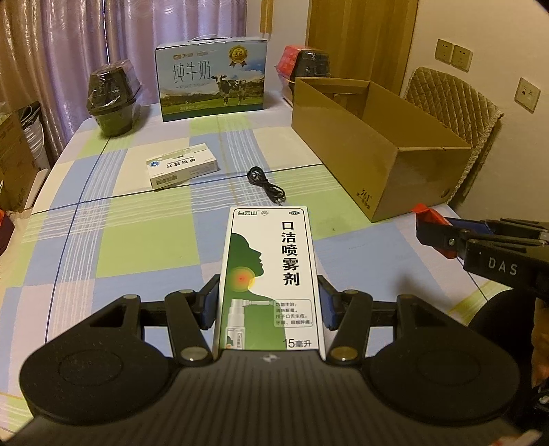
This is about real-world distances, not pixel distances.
<question>Kindly provide the distance between the spot at pixel (463,99) and the spot at pixel (373,176). Tell me briefly.</question>
<answer>Somewhere around 68.7 cm.</answer>
<question>Depth order question: does the spot at pixel (312,127) come after the spot at pixel (250,340) going away from the camera? True or false?</question>
<answer>True.</answer>
<question>Would the spot at pixel (387,213) be farther from the viewpoint than the spot at pixel (389,160)? True or false?</question>
<answer>True.</answer>
<question>Looking from the camera, how much further away is the spot at pixel (463,99) than the spot at pixel (373,176)? Tell me briefly.</question>
<answer>Estimated 28.0 cm.</answer>
